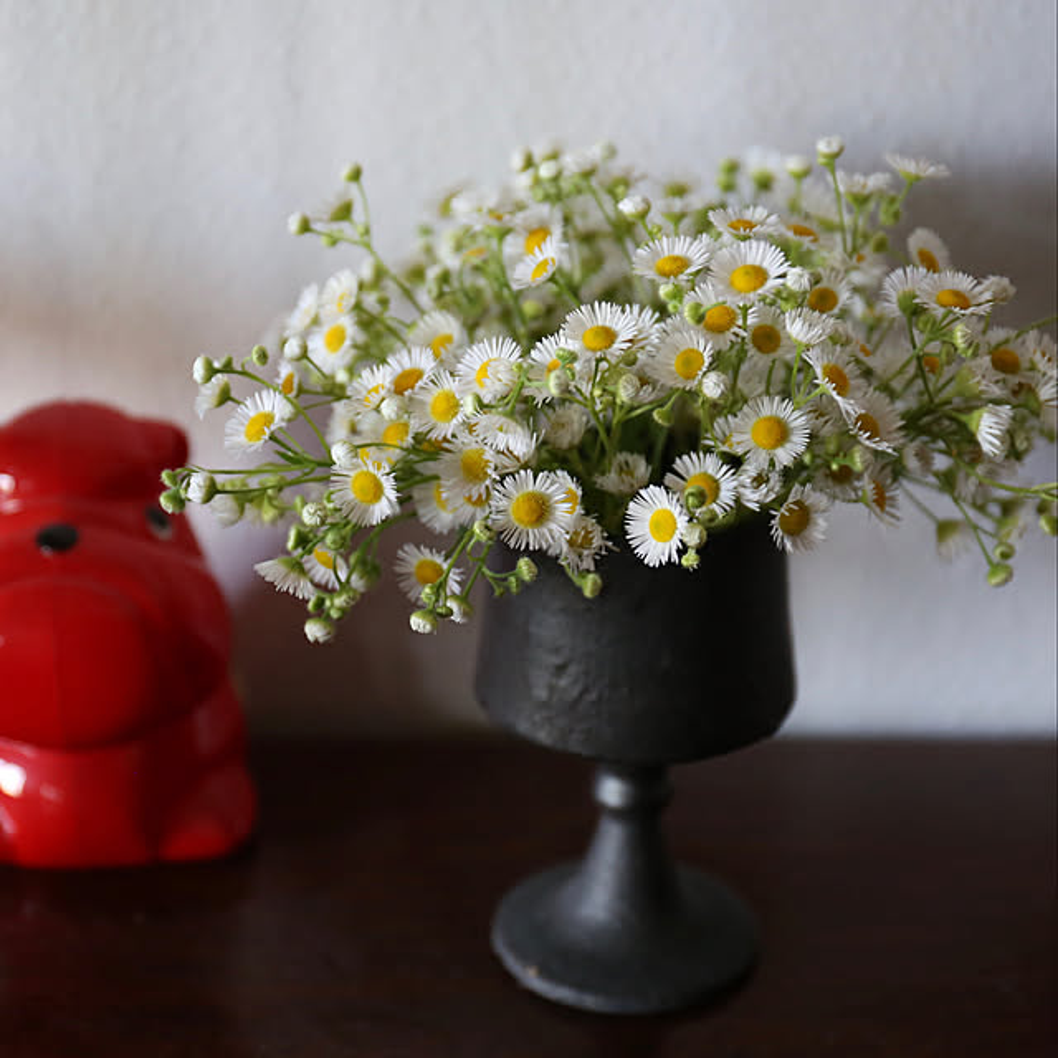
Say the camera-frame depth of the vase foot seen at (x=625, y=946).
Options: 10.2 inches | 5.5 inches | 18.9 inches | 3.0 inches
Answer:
18.9 inches
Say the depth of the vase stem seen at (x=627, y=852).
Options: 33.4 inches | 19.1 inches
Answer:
19.1 inches
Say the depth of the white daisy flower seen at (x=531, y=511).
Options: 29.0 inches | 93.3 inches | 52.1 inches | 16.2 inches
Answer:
16.2 inches
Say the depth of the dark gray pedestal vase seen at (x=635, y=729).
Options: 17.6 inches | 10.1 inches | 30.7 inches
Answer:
17.6 inches
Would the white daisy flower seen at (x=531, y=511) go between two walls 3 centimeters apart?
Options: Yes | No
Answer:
Yes
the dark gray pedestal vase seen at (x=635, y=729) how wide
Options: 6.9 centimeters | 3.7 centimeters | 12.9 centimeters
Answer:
6.9 centimeters
